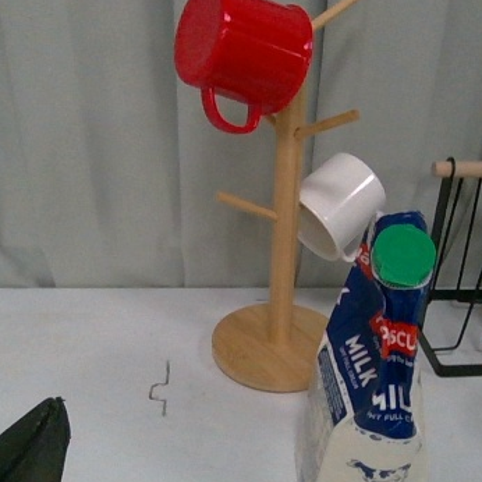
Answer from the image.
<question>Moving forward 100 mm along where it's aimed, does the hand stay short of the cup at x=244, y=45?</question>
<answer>yes</answer>
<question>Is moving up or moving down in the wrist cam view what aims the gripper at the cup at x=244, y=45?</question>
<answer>up</answer>
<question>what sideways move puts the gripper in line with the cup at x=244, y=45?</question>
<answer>left 2 mm</answer>
